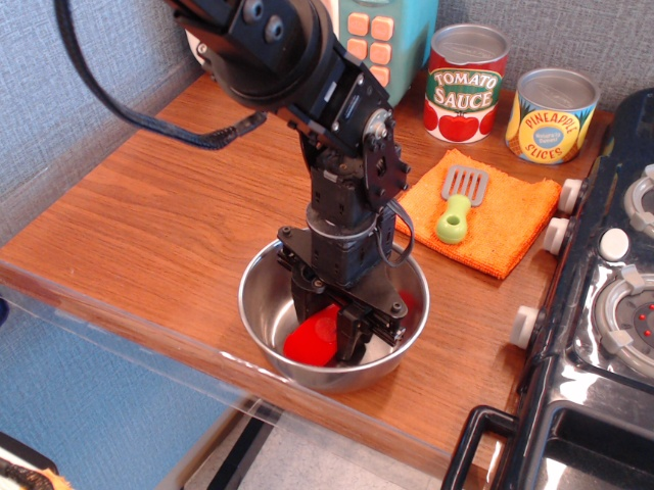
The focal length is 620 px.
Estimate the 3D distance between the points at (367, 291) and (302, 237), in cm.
5.9
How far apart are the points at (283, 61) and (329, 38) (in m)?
0.022
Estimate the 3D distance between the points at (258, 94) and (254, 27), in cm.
3.3
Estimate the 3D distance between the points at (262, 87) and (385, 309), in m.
0.174
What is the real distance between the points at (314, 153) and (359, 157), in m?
0.045
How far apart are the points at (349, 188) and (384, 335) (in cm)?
10.2
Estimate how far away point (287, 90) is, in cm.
22.2
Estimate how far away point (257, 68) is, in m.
0.215
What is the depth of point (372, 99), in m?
0.274
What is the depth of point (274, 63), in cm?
21.0
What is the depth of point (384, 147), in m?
0.300
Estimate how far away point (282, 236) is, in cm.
39.7
